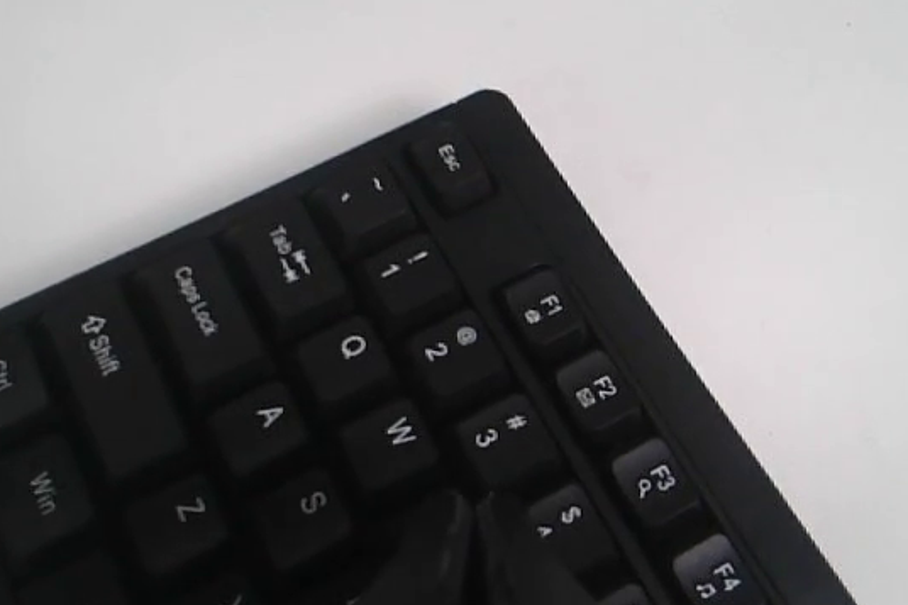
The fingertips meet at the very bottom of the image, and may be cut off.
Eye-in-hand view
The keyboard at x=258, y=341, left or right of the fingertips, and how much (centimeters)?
3.9 centimeters left
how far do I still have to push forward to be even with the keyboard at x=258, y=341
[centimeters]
4.8 centimeters
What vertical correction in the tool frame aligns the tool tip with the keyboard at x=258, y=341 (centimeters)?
2.4 centimeters up
